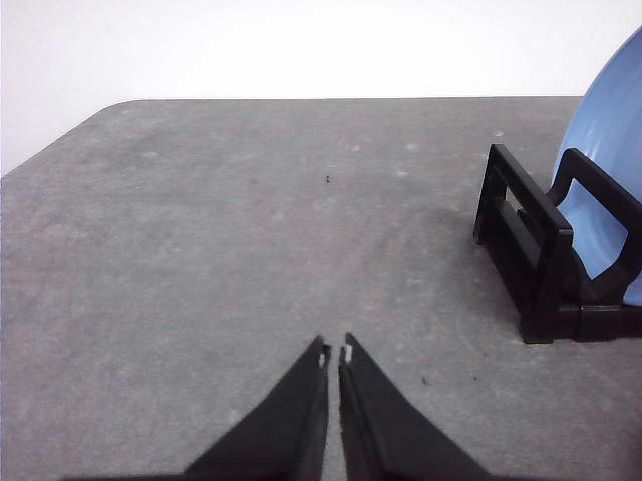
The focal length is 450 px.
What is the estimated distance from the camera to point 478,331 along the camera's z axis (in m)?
0.29

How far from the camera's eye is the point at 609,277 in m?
0.27

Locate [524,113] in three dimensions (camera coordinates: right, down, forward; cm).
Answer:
(25.9, -17.2, 62.3)

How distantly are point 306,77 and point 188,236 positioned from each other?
39.7cm

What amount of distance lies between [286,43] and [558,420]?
1.974 ft

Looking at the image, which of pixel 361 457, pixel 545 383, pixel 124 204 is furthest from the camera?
pixel 124 204

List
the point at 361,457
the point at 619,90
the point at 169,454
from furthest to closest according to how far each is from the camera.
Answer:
the point at 619,90 → the point at 169,454 → the point at 361,457

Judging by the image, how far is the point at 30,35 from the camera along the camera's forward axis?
0.66 m

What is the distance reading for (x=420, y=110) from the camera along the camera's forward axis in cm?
64.8

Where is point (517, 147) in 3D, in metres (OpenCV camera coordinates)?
(0.212, -0.106, 0.529)

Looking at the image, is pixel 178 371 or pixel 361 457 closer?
pixel 361 457

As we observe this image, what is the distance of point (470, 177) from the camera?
0.47 meters

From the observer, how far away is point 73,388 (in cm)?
25.8

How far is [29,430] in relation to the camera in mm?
236

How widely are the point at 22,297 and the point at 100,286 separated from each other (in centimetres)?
5.2

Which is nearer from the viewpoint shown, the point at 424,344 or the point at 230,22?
the point at 424,344

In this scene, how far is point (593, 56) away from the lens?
65.5 cm

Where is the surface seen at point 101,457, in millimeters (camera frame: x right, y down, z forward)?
(-113, 106, 223)

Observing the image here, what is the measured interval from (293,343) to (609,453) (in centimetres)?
17.4

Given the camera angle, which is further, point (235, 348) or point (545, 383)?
point (235, 348)

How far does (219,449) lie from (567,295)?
10.29 inches

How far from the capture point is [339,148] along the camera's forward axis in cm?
54.0

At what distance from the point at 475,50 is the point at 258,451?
0.69 m
